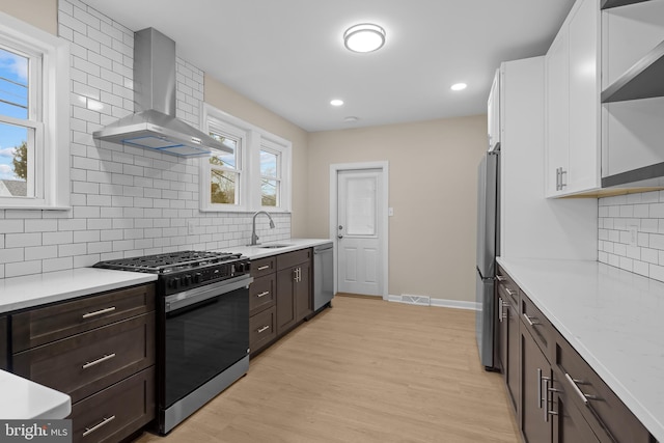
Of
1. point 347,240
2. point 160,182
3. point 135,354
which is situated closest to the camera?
point 135,354

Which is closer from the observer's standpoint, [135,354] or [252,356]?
[135,354]

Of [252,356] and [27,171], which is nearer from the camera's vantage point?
[27,171]

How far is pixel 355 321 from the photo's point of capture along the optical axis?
13.1 feet

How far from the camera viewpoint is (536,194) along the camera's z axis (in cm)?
247

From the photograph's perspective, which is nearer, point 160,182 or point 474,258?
point 160,182

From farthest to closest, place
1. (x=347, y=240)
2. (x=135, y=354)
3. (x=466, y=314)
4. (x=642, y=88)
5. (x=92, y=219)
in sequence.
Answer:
(x=347, y=240) → (x=466, y=314) → (x=92, y=219) → (x=135, y=354) → (x=642, y=88)

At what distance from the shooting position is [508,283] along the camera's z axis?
6.89 ft

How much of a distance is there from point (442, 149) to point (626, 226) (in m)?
2.84

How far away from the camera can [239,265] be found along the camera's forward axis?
254 centimetres

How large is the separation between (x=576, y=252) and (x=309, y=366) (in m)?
2.28

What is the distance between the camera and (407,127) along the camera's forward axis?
4.80 meters

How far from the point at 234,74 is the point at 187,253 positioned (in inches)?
72.0

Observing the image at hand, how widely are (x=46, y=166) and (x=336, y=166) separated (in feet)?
12.4

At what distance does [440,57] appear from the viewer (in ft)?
9.41

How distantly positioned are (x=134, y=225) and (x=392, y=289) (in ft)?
11.7

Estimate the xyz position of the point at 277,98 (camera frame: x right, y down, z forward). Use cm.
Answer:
(-65, -147, 385)

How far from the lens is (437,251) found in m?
4.63

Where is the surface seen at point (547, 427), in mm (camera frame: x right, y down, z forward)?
(821, 787, 1233)

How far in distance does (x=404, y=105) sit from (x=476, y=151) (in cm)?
125

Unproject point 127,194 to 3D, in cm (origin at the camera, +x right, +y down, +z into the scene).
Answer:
(-153, -20, 242)

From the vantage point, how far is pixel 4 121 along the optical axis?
71.9 inches

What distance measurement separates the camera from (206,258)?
2.36 m
